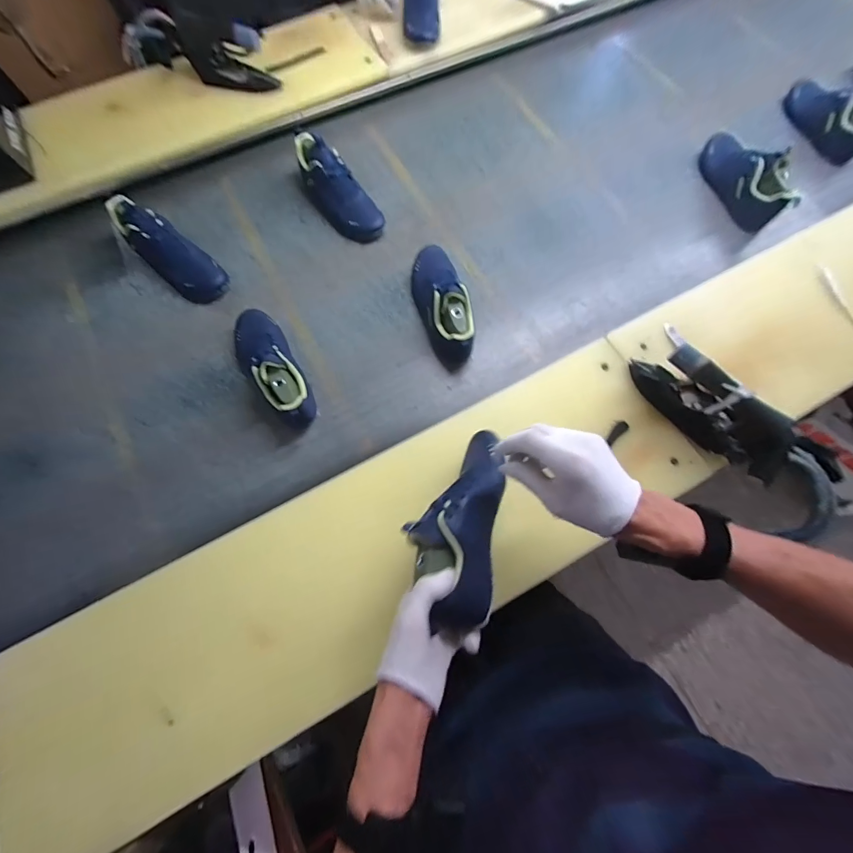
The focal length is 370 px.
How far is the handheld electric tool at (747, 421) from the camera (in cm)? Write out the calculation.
Edge pixels: (668, 358), (836, 482)
Actual size across the line of sight ~ 29.1 cm
Size in pixels = sqrt((836 - 668)**2 + (482 - 358)**2) = 209 px
Distance from the camera = focal length * actual size / size in pixels = 370 * 29.1 / 209 = 51.5 cm
